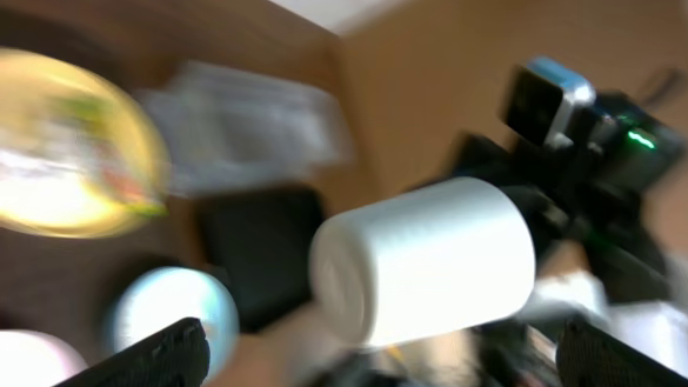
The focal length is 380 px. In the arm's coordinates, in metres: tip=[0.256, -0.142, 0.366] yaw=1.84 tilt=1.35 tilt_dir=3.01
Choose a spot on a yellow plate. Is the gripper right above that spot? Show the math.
Yellow plate: pixel (61, 208)
Where the gripper would land: left of the image
Gap right in the image ≈ 0.018 m
Gap up in the image ≈ 0.190 m
Image right, in the arm's axes = (cos(yaw), sin(yaw)) = (cos(1.84), sin(1.84)) = (-0.266, 0.964)
Image up, in the arm's axes = (-sin(yaw), cos(yaw)) = (-0.964, -0.266)
Move = gap right * image right + gap up * image up = 0.018 * (-0.266, 0.964) + 0.190 * (-0.964, -0.266) = (-0.188, -0.033) m
Goal = tip + move = (0.256, -0.142) + (-0.188, -0.033) = (0.068, -0.175) m
Length of the move = sqrt((-0.188)^2 + (-0.033)^2) = 0.191 m
Lined up (within 0.02 m)? 0.191 >= 0.02, so no
